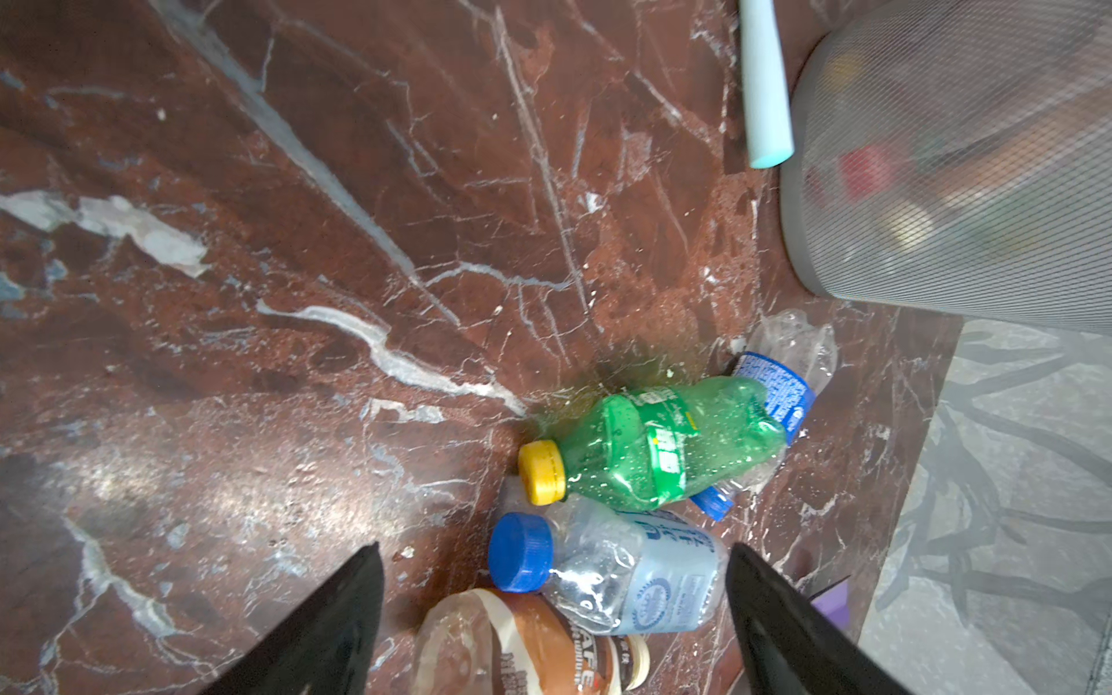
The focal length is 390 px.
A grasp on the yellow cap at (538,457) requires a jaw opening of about 0.021 m.
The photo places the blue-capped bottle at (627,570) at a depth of 0.199 m.
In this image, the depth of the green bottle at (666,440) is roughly 0.203 m.
